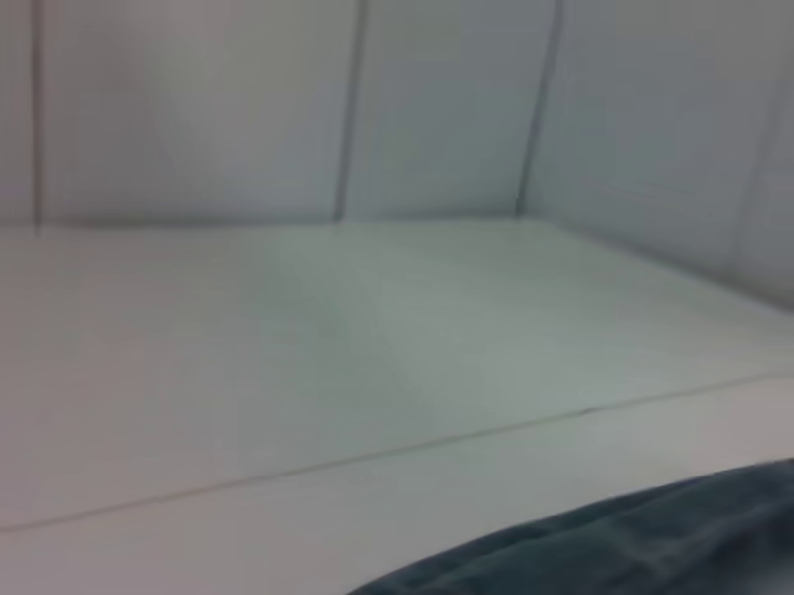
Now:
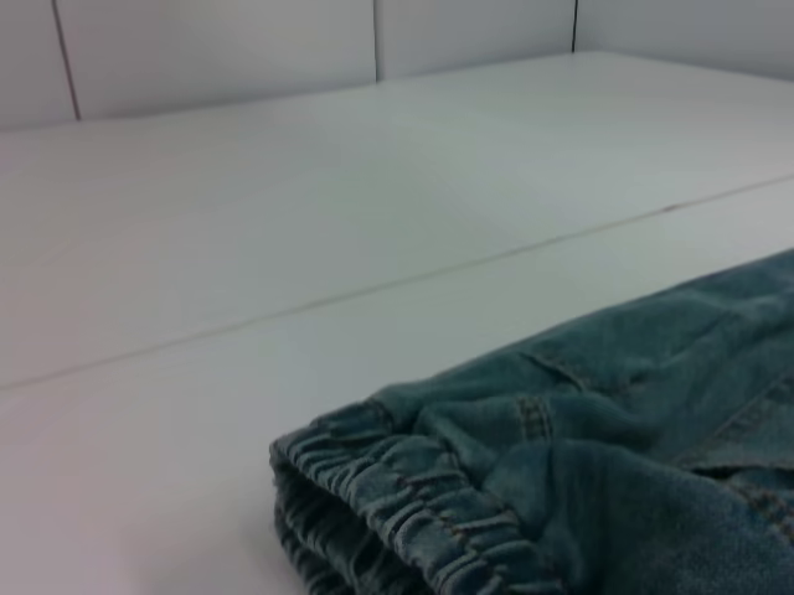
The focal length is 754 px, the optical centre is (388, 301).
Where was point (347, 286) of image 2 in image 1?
[287, 461]
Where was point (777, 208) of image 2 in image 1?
[688, 424]
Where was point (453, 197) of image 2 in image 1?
[397, 368]
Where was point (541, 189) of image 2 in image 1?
[479, 370]
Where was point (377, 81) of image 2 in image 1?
[337, 221]
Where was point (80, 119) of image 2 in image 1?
[39, 223]
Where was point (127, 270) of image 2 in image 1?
[69, 413]
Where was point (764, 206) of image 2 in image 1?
[677, 420]
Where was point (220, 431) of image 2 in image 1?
out of view
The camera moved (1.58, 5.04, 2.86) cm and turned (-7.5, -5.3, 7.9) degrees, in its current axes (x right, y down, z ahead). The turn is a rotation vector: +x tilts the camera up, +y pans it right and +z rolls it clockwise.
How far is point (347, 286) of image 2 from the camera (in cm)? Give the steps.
Same point in image 1: (287, 461)
Lens distortion: small
Without the rotation = (287, 461) rotated by (7.5, 5.3, -7.9) degrees = (374, 367)
Parallax in y = 367 − 286 = 81 px
Pixels from centre = 367 − 301 = 66 px
Depth = (focal length × move down − pixels from centre × move ahead) / parallax = (754 × 5.04 − 66 × 2.86) / 81 = (3800.16 − 188.76) / 81 = 3611.4 / 81 = 44.6 cm
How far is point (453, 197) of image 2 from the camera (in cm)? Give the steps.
Same point in image 1: (397, 368)
Lens distortion: small
Without the rotation = (397, 368) rotated by (7.5, 5.3, -7.9) degrees = (469, 263)
Parallax in y = 263 − 197 = 66 px
Pixels from centre = 263 − 301 = -38 px
Depth = (focal length × move down − pixels from centre × move ahead) / parallax = (754 × 5.04 − (-38) × 2.86) / 66 = (3800.16 − (-108.68)) / 66 = 3908.84 / 66 = 59.2 cm
